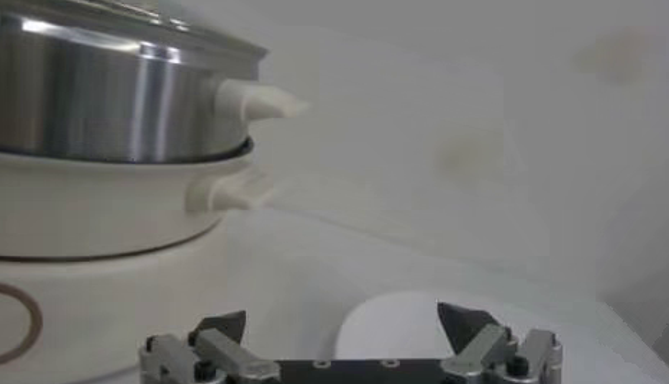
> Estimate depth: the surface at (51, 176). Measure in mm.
226
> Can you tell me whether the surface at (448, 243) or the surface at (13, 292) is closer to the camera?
surface at (13, 292)
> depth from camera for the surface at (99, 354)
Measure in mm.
277
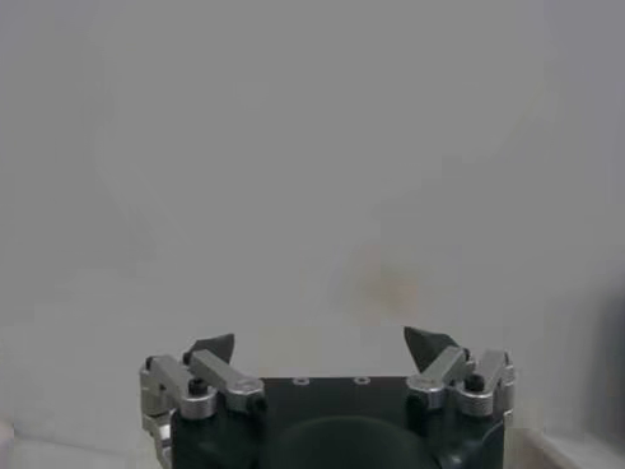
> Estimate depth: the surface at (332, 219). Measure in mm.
618
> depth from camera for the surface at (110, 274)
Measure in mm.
613
